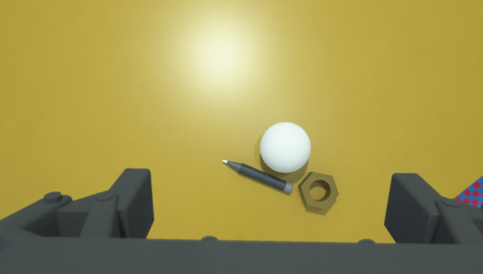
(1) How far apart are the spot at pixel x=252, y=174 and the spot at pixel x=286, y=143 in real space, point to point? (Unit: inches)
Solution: 2.5 in
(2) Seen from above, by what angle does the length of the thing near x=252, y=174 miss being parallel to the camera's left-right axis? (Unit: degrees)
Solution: 23 deg
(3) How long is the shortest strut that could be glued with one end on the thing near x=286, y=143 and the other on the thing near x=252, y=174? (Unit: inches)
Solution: 0.5 in
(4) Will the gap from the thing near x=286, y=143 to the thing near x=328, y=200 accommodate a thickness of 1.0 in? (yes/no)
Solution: No
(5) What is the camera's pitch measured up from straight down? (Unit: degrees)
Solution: 5 deg
